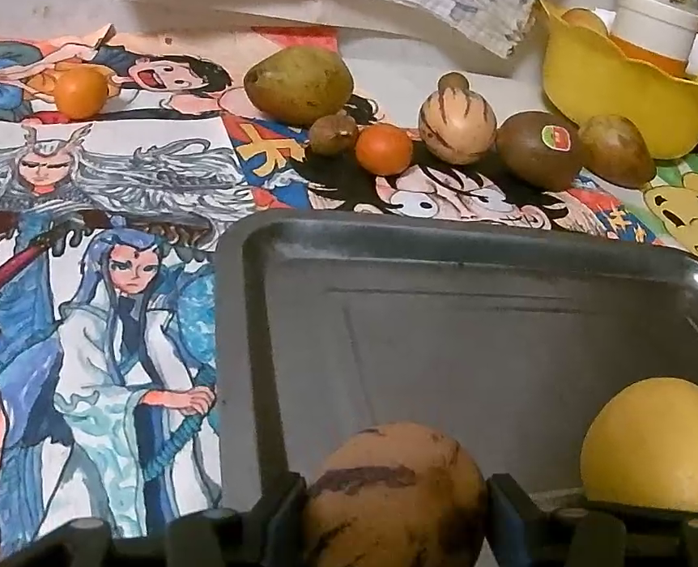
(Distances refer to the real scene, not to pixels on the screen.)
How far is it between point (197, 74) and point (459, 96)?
203 millimetres

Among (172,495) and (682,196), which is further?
(682,196)

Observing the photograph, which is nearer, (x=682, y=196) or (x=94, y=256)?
(x=94, y=256)

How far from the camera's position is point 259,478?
16.6 centimetres

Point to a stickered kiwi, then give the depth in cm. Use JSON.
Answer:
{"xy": [540, 150], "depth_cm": 38.0}

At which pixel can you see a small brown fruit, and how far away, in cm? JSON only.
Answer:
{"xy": [332, 134], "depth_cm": 35.5}

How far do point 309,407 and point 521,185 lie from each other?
26.6cm

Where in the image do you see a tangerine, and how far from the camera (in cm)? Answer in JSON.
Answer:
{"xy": [382, 150], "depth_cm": 35.2}

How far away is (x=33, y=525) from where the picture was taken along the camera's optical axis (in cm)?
15.1

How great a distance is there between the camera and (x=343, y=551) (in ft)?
0.415

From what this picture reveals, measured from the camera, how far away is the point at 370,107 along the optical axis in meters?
0.455

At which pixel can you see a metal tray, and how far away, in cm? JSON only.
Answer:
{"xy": [470, 244], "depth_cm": 30.1}

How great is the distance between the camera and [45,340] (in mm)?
203

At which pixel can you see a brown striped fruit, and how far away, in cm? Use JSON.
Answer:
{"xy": [393, 534], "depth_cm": 12.5}

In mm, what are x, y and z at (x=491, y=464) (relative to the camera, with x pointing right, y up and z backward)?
(51, -65, -204)

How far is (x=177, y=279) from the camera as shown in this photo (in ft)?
0.799

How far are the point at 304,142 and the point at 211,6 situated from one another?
0.585 feet

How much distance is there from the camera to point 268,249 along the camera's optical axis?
0.892ft

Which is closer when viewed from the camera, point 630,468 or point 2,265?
point 630,468

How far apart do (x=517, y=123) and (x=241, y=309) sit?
0.839ft

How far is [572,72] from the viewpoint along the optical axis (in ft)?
1.640

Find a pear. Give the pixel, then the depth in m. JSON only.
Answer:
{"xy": [297, 84], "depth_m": 0.365}

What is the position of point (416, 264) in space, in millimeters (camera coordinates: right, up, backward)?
(33, 9, -293)
